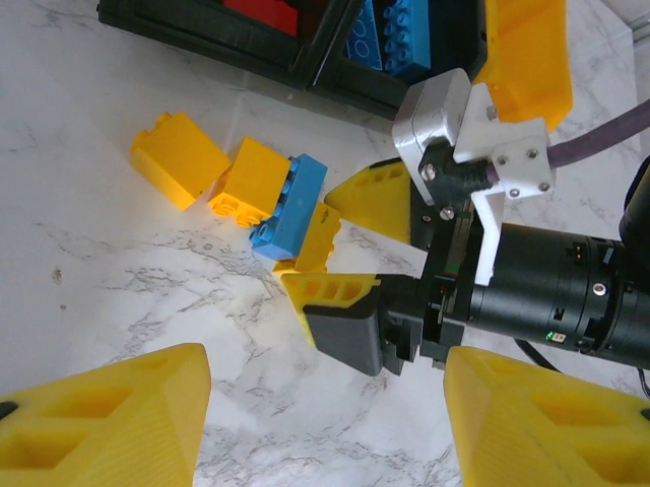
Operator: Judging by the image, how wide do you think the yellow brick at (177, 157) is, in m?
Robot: 0.039 m.
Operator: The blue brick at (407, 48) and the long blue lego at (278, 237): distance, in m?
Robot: 0.198 m.
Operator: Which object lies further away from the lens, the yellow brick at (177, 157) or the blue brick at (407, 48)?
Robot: The blue brick.
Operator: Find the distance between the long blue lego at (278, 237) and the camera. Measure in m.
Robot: 0.234 m.
